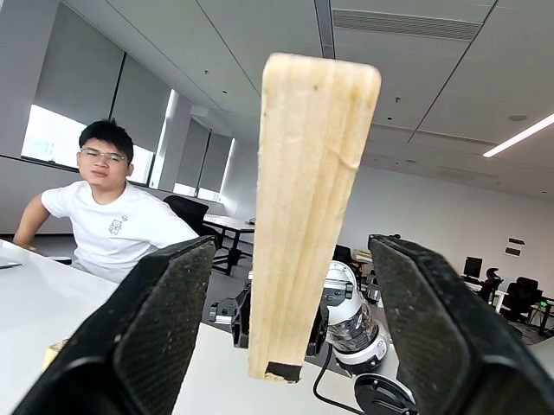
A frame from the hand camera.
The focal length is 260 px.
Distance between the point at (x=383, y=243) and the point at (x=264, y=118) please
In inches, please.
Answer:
Roughly 2.2 in.
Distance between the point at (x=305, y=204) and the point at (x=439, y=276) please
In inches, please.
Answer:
Roughly 1.9 in.
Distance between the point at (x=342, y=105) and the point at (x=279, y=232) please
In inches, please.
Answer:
Roughly 2.0 in.
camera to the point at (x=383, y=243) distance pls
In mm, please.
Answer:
It's about 88 mm away.
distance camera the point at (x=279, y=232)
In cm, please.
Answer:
I'd say 10.3 cm.
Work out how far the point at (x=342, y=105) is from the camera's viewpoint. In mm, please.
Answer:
Approximately 77 mm.
